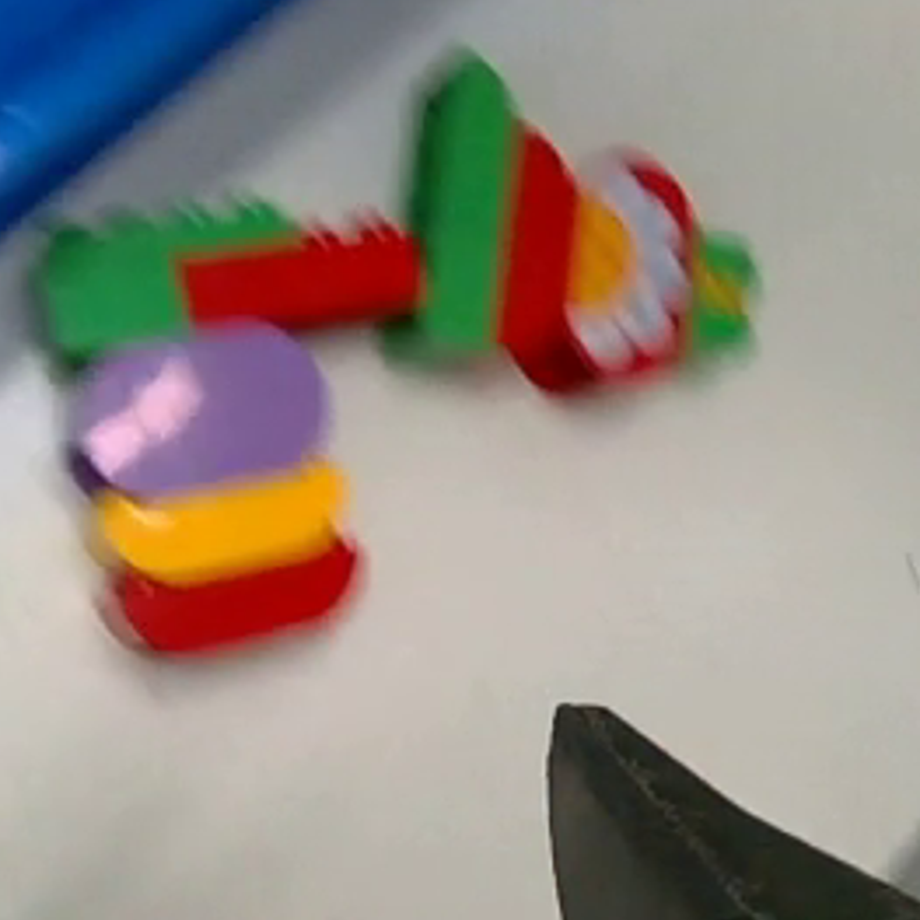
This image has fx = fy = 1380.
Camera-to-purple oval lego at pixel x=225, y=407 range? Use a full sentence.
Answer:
The camera sees the purple oval lego at pixel x=225, y=407 at a depth of 33.7 cm.
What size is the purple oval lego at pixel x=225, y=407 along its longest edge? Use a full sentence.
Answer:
The span of the purple oval lego at pixel x=225, y=407 along its longest direction is 6.3 cm.
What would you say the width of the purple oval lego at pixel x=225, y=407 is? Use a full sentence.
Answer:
The real width of the purple oval lego at pixel x=225, y=407 is roughly 3.6 cm.
